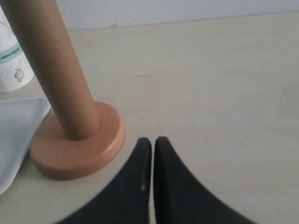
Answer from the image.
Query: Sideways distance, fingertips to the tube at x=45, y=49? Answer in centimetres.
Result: Roughly 10.5 centimetres left for the tube at x=45, y=49.
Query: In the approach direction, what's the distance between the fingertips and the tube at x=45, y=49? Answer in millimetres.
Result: About 154 millimetres along the axis.
